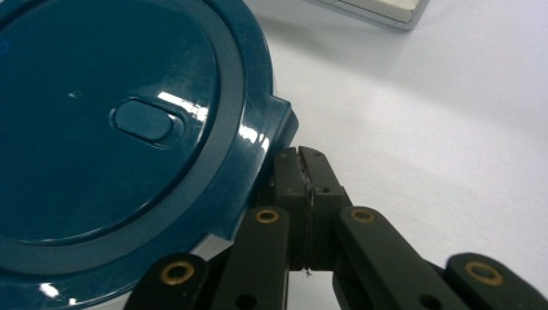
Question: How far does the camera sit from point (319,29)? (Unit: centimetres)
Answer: 19.3 cm

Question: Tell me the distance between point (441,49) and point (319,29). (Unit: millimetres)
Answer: 79 mm

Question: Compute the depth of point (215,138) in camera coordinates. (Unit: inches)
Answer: 3.8 in

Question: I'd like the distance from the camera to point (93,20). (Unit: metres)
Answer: 0.124 m

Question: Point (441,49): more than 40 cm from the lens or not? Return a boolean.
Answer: false

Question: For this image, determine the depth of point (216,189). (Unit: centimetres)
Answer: 8.9 cm

